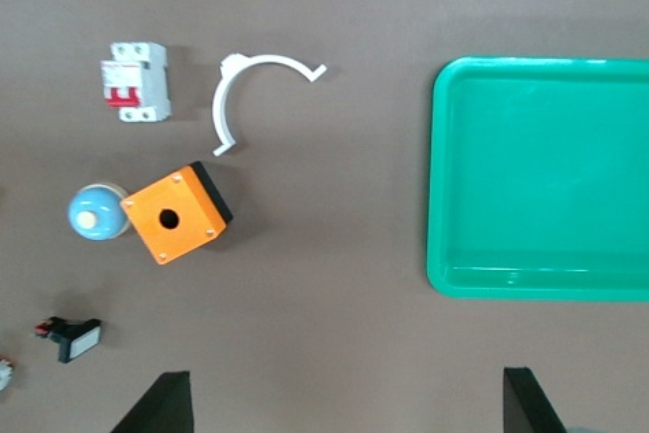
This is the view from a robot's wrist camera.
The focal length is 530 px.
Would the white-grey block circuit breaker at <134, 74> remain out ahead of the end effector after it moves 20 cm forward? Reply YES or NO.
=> YES
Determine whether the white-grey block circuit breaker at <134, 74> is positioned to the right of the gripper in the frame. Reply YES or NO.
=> NO
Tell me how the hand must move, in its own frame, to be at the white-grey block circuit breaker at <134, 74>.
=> 22.3 cm left, then 12.6 cm up, then 36.0 cm forward
